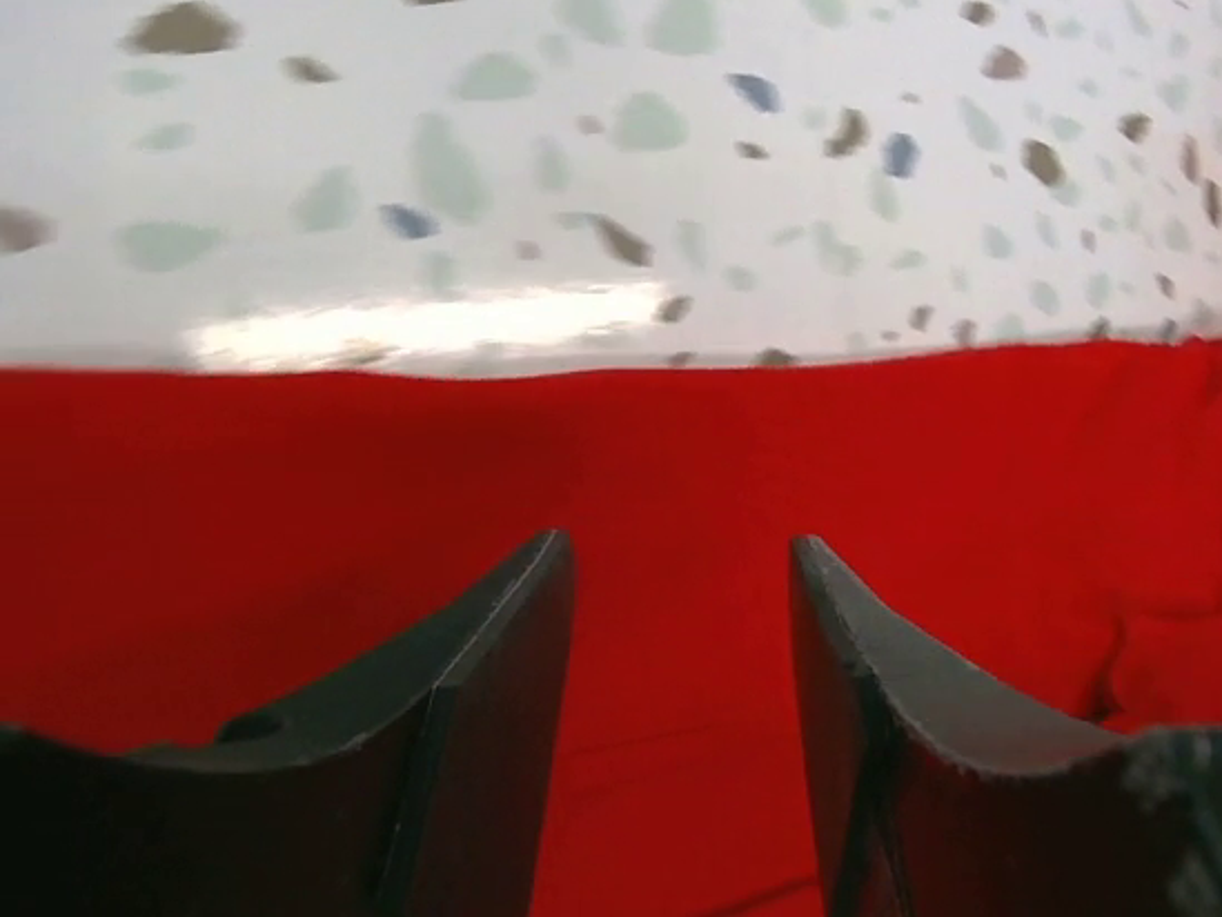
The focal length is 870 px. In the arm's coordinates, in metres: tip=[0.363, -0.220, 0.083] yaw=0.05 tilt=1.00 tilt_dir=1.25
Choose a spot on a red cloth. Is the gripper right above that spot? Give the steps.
Red cloth: at (219, 535)
Going straight down, the gripper lands at: (539, 524)
Gap right in the image: about -0.068 m
Gap up in the image: about -0.001 m
Image right, in the arm's axes = (cos(yaw), sin(yaw)) = (cos(0.05), sin(0.05)) = (0.999, 0.050)
Image up, in the arm's axes = (-sin(yaw), cos(yaw)) = (-0.050, 0.999)
Move = gap right * image right + gap up * image up = -0.068 * (0.999, 0.050) + (-0.001) * (-0.050, 0.999) = (-0.068, -0.004) m
Target = tip + move = (0.363, -0.220) + (-0.068, -0.004) = (0.295, -0.224) m
Length of the move = sqrt((-0.068)^2 + (-0.004)^2) = 0.068 m
Lined up (within 0.02 m)? 0.068 >= 0.02, so no
